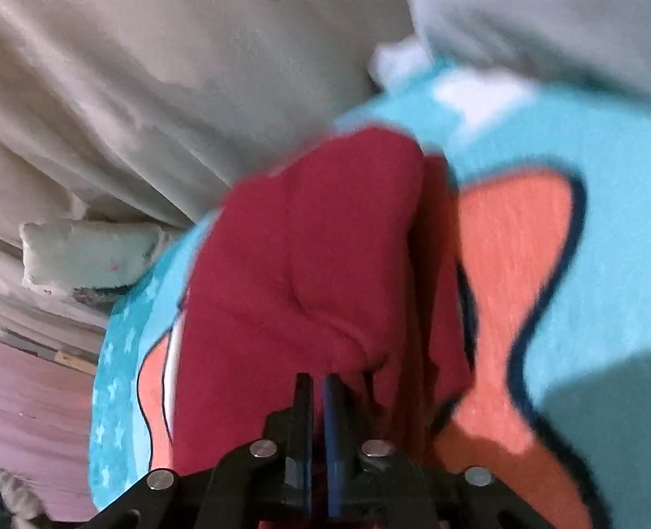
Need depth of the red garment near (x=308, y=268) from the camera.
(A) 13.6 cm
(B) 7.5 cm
A
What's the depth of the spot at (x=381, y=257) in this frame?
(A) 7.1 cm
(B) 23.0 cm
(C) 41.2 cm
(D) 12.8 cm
D
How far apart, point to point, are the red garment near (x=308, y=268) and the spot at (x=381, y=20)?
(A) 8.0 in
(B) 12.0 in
B
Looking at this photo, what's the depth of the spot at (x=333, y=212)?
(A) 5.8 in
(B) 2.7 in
A
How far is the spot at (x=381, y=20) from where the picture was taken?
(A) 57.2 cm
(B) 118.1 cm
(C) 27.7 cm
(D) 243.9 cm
C
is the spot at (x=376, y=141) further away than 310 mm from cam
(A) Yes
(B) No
B
